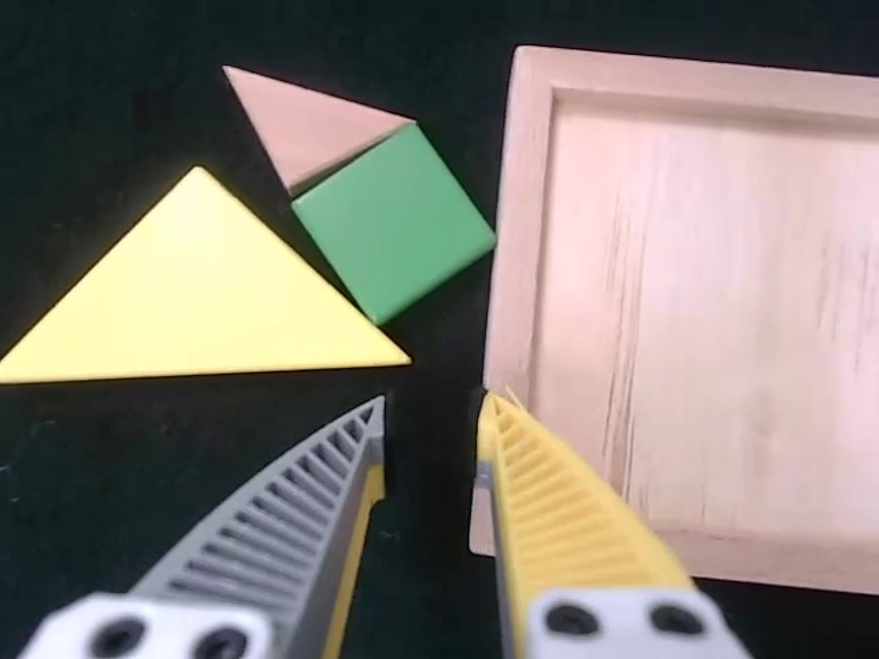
[request] Seen from the camera, does reaching the yellow triangle at (199, 291) from its left put the hand between the green square and the yellow triangle at (199, 291)?
[reply] No
[request] If the yellow triangle at (199, 291) tows the green square behind it, which way is the pair heading in the image, left or right?
[reply] Left
